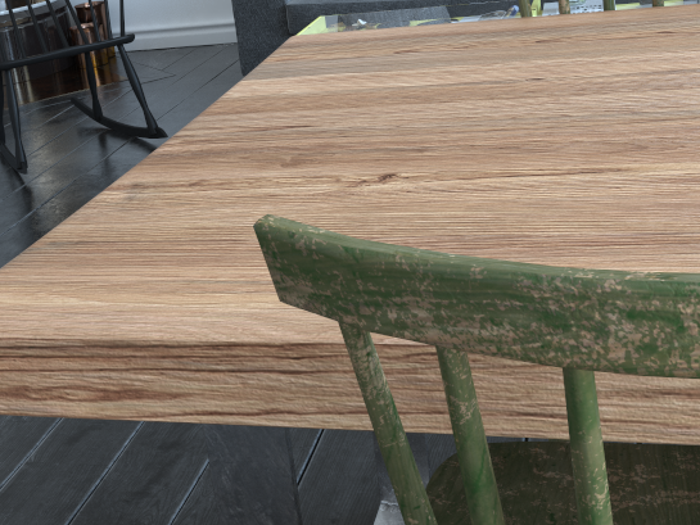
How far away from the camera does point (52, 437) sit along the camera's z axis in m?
2.09

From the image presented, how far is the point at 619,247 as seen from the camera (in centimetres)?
80

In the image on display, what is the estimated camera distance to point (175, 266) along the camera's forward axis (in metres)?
0.86

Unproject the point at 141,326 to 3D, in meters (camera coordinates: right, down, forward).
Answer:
(-0.14, 0.04, 0.75)

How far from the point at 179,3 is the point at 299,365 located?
5.16 metres

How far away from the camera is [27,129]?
4.40 m

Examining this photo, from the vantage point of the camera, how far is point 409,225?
89cm

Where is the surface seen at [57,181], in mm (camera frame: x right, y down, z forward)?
(-966, -265, 3660)

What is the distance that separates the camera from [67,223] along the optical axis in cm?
98

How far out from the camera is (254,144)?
117cm

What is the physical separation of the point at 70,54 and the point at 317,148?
2.82m

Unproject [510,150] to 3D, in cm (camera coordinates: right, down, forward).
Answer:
(15, -10, 105)

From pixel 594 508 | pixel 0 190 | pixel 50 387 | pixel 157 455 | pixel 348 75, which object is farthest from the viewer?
pixel 0 190

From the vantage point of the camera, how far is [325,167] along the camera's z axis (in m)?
1.06

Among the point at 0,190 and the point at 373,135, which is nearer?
the point at 373,135

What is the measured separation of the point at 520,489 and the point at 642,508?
10cm

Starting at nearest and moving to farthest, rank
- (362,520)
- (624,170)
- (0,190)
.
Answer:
(624,170) < (362,520) < (0,190)

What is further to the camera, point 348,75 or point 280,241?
point 348,75

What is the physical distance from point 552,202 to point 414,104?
371 millimetres

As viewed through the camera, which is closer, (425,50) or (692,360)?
(692,360)

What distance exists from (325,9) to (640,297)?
387cm

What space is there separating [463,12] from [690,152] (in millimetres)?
10204

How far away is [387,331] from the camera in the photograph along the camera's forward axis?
587mm
